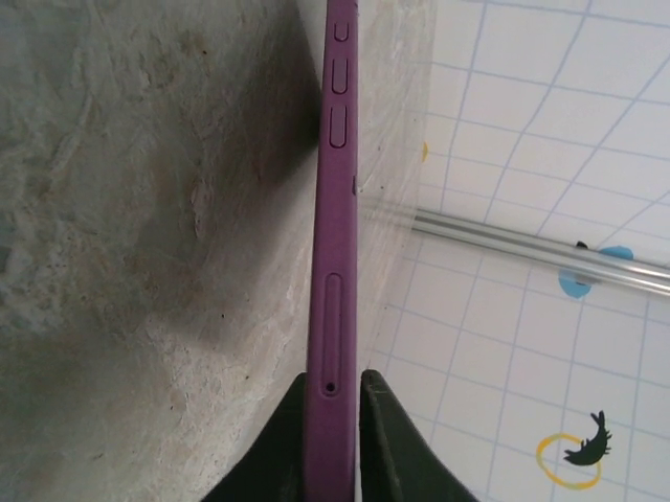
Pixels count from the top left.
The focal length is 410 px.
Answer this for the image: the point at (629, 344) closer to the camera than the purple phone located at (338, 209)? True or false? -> false
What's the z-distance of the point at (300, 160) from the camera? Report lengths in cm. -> About 14.6 cm.
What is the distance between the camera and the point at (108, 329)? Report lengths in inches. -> I'd estimate 3.1 in.
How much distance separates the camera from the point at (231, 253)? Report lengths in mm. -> The depth is 117 mm.
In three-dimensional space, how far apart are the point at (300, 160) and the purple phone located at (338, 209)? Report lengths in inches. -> Close to 2.6 in.
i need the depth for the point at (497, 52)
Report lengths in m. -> 0.379 m.
